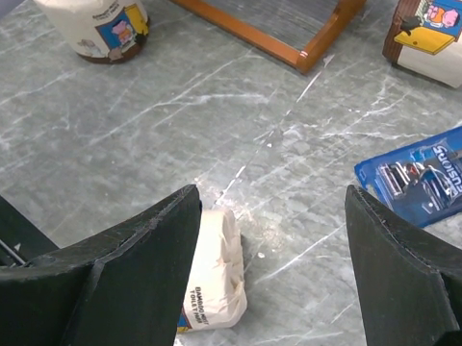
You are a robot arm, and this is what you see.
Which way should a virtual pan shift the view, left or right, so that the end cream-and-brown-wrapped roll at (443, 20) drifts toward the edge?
left

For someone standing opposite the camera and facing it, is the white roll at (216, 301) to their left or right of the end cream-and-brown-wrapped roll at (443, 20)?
right

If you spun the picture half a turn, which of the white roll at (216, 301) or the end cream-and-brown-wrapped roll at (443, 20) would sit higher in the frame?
the white roll

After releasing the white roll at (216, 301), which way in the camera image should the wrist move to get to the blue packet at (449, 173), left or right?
right

